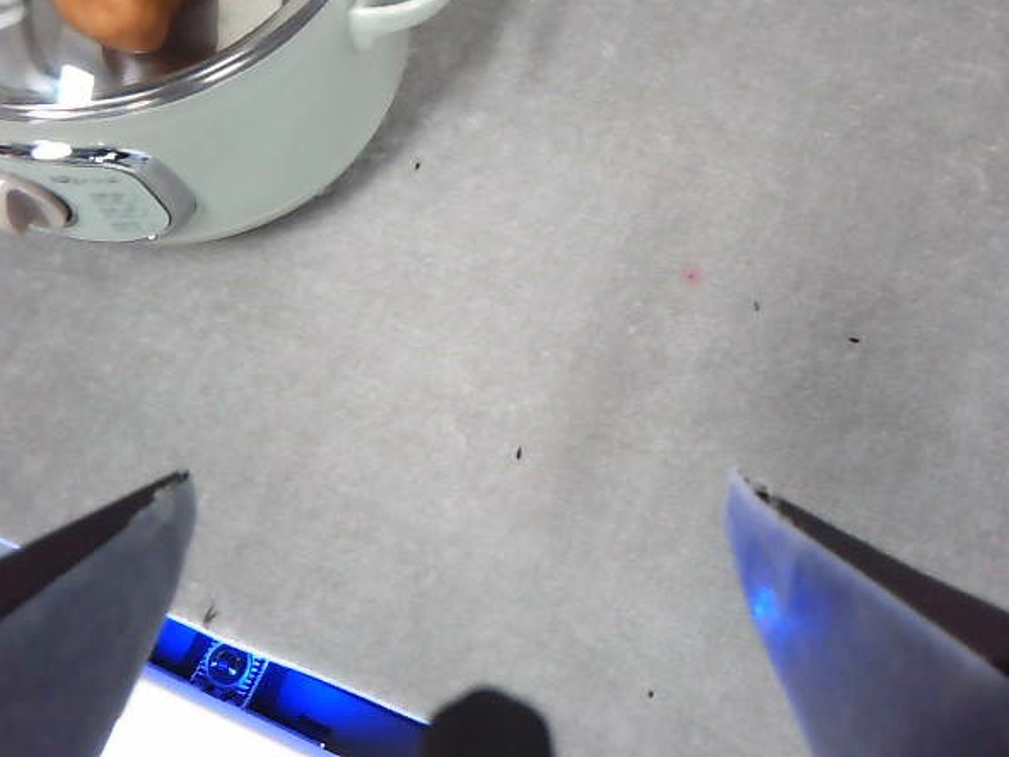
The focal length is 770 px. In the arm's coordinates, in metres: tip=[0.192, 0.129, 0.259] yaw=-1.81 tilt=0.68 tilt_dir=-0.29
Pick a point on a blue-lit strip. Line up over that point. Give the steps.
Blue-lit strip: at (284, 692)
Where the gripper would land: (450, 555)
Gap right in the image ≈ -0.016 m
Gap up in the image ≈ -0.022 m
Image right, in the arm's axes = (cos(yaw), sin(yaw)) = (cos(-1.81), sin(-1.81)) = (-0.237, -0.972)
Image up, in the arm's axes = (-sin(yaw), cos(yaw)) = (0.972, -0.237)
Move = gap right × image right + gap up × image up = -0.016 × (-0.237, -0.972) + (-0.022) × (0.972, -0.237) = (-0.018, 0.021) m
Target = tip + move = (0.192, 0.129) + (-0.018, 0.021) = (0.174, 0.150) m
Distance to move = √((-0.018)² + 0.021²) = 0.028 m
Lined up already (within 0.02 m)? 0.028 ≥ 0.02, so no
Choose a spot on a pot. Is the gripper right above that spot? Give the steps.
Pot: at (239, 125)
Where the gripper would land: (450, 555)
Gap right in the image ≈ -0.089 m
Gap up in the image ≈ 0.161 m
Image right, in the arm's axes = (cos(yaw), sin(yaw)) = (cos(-1.81), sin(-1.81)) = (-0.237, -0.972)
Image up, in the arm's axes = (-sin(yaw), cos(yaw)) = (0.972, -0.237)
Move = gap right × image right + gap up × image up = -0.089 × (-0.237, -0.972) + 0.161 × (0.972, -0.237) = (0.178, 0.048) m
Target = tip + move = (0.192, 0.129) + (0.178, 0.048) = (0.370, 0.177) m
Distance to move = √(0.178² + 0.048²) = 0.184 m
Lined up (within 0.02 m)? 0.184 ≥ 0.02, so no
